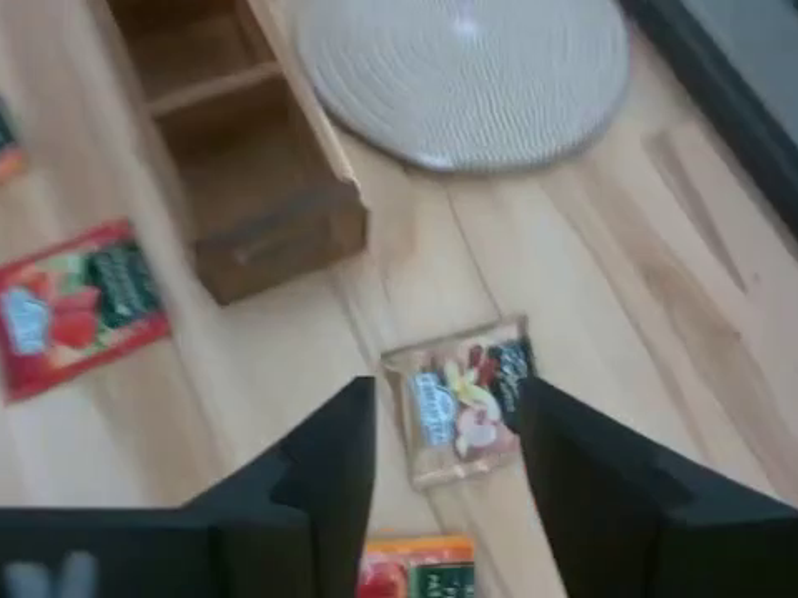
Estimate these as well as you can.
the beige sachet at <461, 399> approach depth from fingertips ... 12 cm
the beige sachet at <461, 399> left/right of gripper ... Right
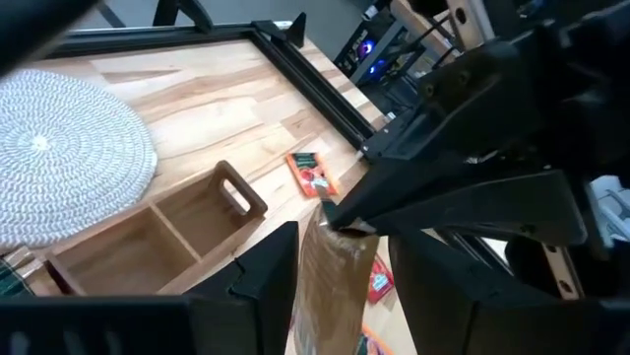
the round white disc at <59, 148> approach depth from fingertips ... 19 cm
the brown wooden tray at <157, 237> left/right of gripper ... Left
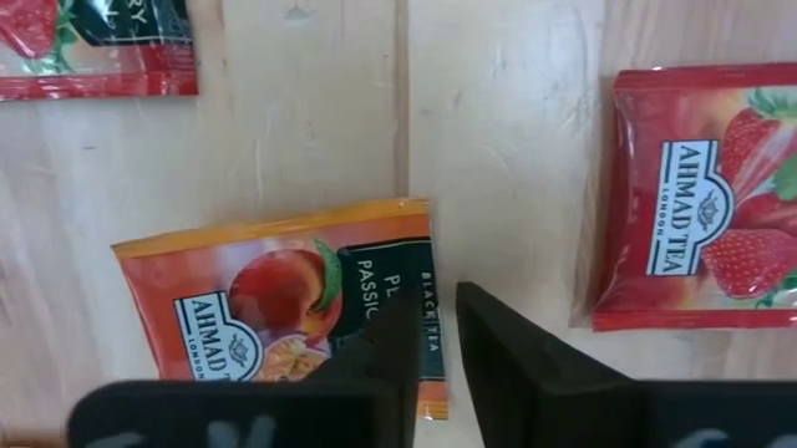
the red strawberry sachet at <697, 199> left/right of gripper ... Right
